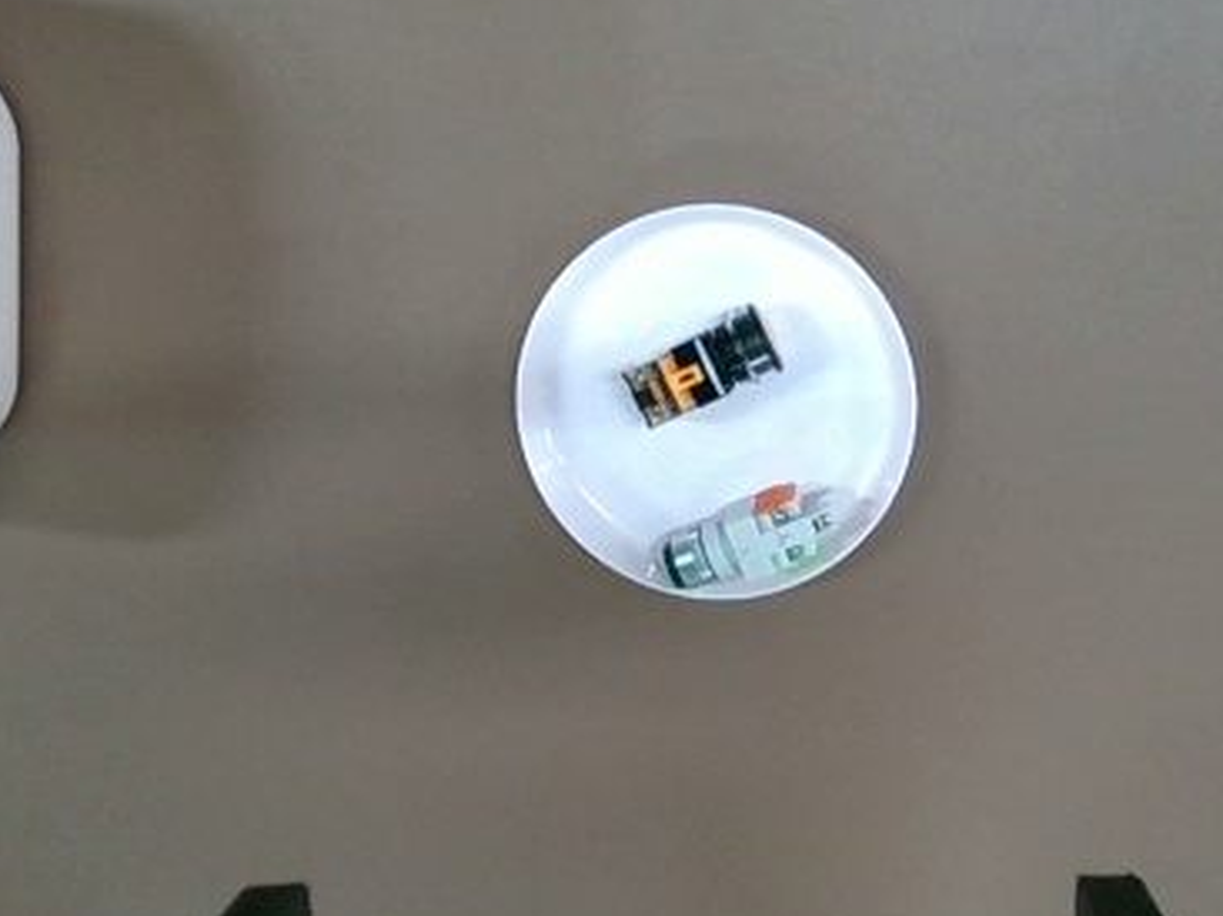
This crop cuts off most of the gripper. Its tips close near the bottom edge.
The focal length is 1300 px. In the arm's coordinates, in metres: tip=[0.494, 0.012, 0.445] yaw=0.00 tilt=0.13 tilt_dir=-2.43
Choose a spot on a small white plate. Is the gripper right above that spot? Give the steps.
Small white plate: at (833, 419)
Going straight down, the gripper lands at: (839, 372)
Offset right in the image: about -0.003 m
Offset up in the image: about -0.022 m
Image right, in the arm's axes = (cos(yaw), sin(yaw)) = (cos(0.00), sin(0.00)) = (1.000, 0.000)
Image up, in the arm's axes = (-sin(yaw), cos(yaw)) = (0.000, 1.000)
Move = offset right * image right + offset up * image up = -0.003 * (1.000, 0.000) + (-0.022) * (0.000, 1.000) = (-0.003, -0.022) m
Target = tip + move = (0.494, 0.012) + (-0.003, -0.022) = (0.491, -0.010) m
Distance to move = sqrt((-0.003)^2 + (-0.022)^2) = 0.022 m
Lined up (within 0.02 m)? 0.022 >= 0.02, so no
